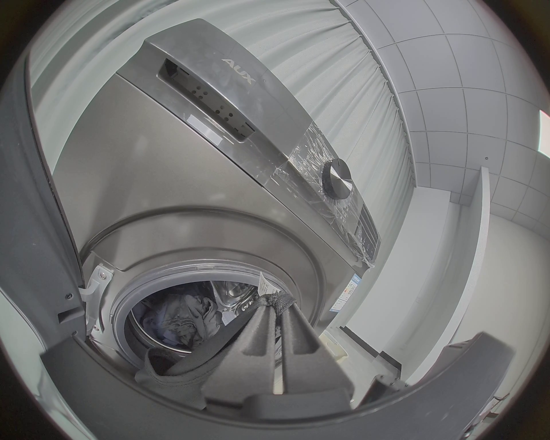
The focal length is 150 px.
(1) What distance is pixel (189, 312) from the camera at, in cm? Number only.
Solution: 32
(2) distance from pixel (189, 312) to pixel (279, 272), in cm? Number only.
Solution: 30
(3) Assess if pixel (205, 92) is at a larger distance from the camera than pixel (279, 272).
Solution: no
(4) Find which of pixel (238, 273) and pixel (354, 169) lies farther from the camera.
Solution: pixel (354, 169)
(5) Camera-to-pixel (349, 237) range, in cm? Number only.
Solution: 25
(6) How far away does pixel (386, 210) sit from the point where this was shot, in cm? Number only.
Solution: 154
